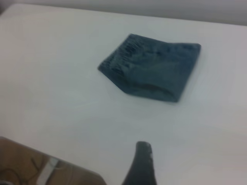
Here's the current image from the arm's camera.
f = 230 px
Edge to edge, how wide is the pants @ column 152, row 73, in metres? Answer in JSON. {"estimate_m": 0.269}
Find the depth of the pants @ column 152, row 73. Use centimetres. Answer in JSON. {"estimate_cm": 63.1}
